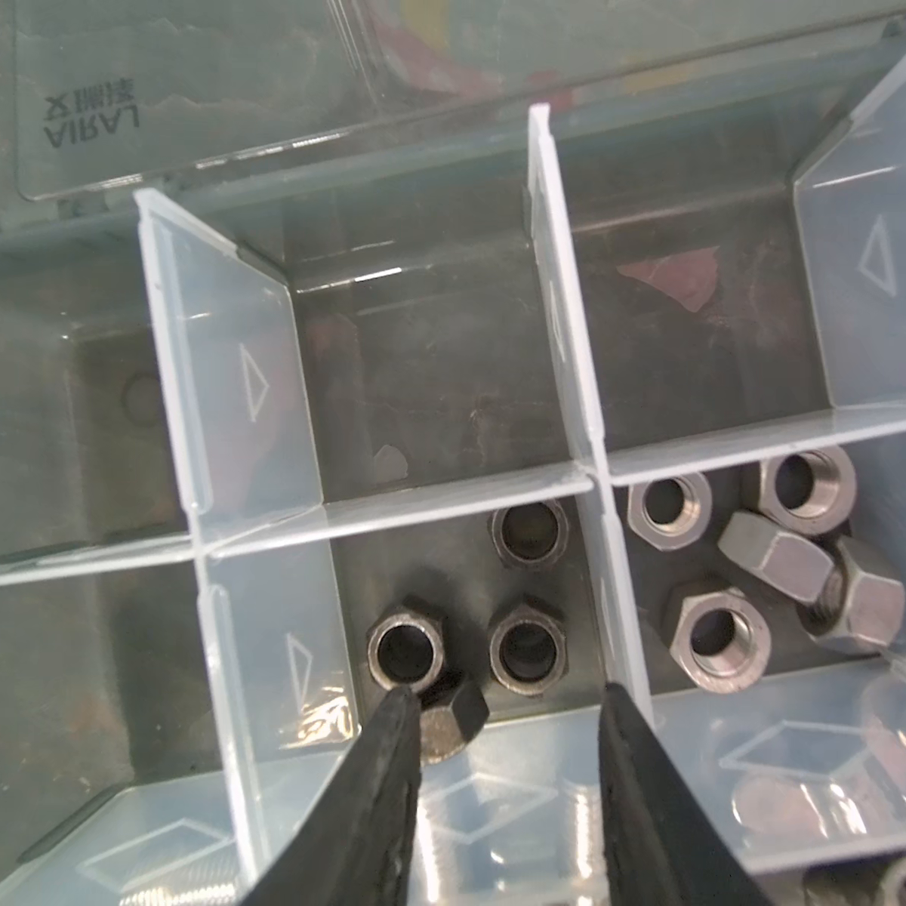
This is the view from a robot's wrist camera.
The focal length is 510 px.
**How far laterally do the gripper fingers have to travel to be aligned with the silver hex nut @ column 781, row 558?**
Right 2.5 inches

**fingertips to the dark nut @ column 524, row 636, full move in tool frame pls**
Right 0.2 inches / down 0.9 inches / forward 1.6 inches

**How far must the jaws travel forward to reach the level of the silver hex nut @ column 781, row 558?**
1.2 inches

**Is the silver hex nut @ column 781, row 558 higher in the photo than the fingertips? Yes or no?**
Yes

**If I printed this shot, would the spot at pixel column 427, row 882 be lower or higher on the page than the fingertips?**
Lower

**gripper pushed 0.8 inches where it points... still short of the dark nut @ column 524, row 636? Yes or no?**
Yes

